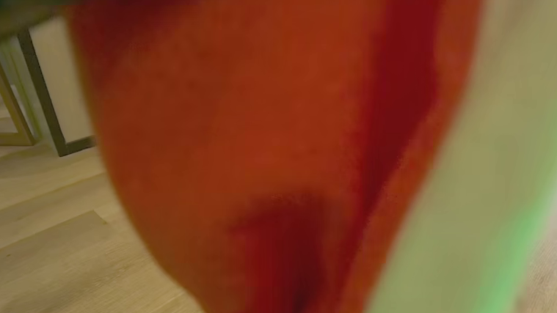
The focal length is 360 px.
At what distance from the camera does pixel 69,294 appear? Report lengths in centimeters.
About 76.3 centimeters.
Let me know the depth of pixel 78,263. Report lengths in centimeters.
About 84.2 centimeters.
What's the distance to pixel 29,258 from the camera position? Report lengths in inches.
About 33.6 inches.
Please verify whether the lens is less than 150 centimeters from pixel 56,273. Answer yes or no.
Yes.
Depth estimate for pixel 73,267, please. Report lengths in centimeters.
About 82.9 centimeters.
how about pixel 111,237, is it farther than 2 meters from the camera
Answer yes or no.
No.
